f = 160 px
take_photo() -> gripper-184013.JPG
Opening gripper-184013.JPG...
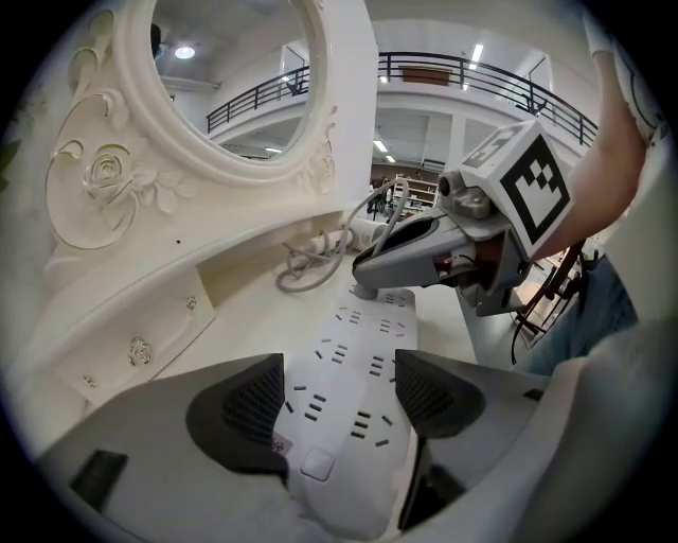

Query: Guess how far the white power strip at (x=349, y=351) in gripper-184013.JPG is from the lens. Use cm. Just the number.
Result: 10.3
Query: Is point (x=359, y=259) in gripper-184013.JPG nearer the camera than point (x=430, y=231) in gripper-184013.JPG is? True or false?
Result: false
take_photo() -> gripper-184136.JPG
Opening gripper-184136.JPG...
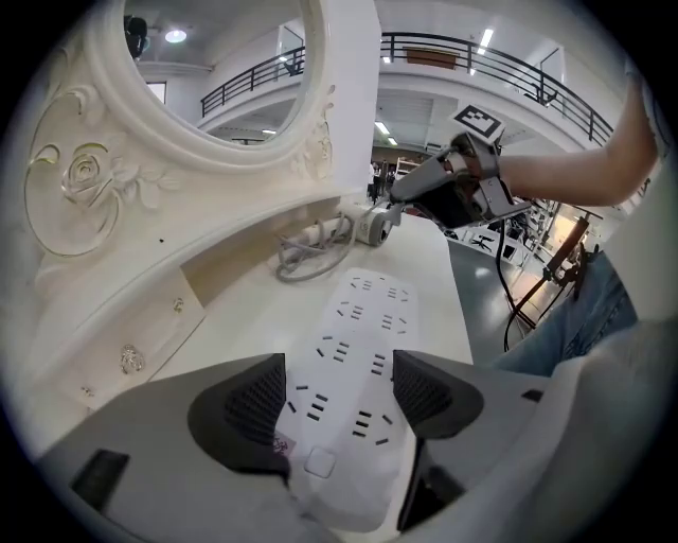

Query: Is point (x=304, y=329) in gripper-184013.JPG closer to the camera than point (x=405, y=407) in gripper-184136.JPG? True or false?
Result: false
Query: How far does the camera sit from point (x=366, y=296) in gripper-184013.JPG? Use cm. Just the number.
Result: 14.5
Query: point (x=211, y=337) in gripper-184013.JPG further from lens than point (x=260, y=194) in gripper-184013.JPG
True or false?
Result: false
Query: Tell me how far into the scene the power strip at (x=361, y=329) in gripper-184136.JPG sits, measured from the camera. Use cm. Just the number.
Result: 11.6
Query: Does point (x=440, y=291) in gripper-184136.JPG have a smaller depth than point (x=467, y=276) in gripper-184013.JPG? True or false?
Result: false
